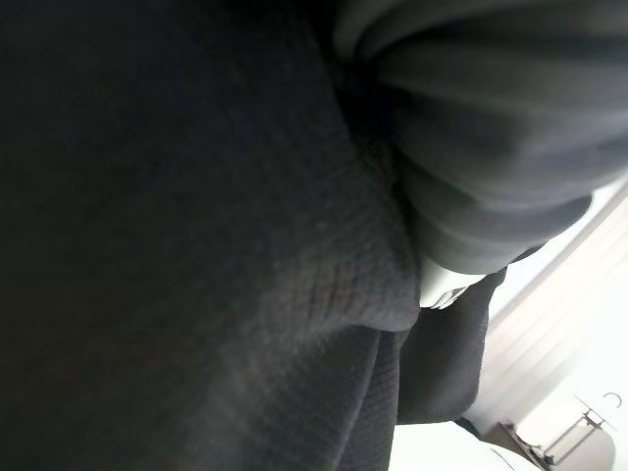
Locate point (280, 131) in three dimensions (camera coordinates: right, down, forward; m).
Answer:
(-0.008, -0.025, 0.064)

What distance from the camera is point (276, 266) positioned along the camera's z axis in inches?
2.44

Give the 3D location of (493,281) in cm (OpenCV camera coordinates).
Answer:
(7.5, 1.3, 13.3)

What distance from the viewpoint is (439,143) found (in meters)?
0.062

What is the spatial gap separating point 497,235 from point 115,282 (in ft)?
0.242

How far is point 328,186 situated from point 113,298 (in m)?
0.046

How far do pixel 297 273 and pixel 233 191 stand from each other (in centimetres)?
2.1

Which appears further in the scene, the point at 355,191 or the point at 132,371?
the point at 355,191

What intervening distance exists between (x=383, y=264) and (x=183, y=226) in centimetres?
4.7

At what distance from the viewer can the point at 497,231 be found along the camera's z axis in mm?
64

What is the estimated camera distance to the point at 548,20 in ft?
0.143

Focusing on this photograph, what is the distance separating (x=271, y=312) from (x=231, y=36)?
56mm

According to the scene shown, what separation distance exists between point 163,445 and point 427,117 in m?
0.078

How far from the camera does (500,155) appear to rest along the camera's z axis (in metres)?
0.056

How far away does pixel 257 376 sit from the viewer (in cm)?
6.4

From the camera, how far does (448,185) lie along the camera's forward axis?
6.5 centimetres

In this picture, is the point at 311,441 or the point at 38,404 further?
the point at 311,441

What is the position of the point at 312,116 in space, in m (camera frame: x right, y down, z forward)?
(-0.002, -0.030, 0.067)

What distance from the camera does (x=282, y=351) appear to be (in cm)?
6.7

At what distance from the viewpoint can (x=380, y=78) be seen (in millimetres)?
66
